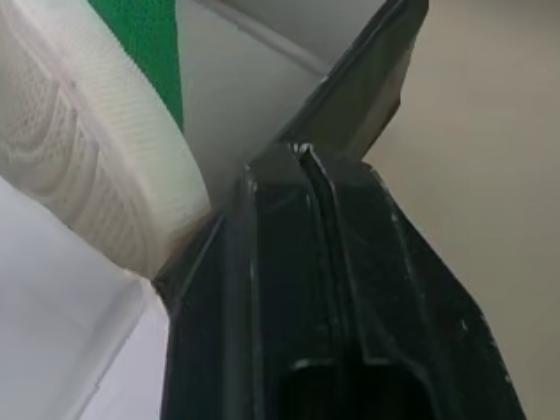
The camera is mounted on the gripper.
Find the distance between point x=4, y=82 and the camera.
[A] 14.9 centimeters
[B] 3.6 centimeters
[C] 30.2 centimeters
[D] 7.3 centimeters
[A] 14.9 centimeters
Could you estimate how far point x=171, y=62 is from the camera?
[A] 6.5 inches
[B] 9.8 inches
[A] 6.5 inches
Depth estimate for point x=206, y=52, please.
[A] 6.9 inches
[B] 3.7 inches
[A] 6.9 inches
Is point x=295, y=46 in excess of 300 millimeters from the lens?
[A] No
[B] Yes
[A] No
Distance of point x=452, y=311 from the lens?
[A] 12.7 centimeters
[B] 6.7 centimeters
[B] 6.7 centimeters
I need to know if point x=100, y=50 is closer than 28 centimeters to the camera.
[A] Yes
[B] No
[A] Yes
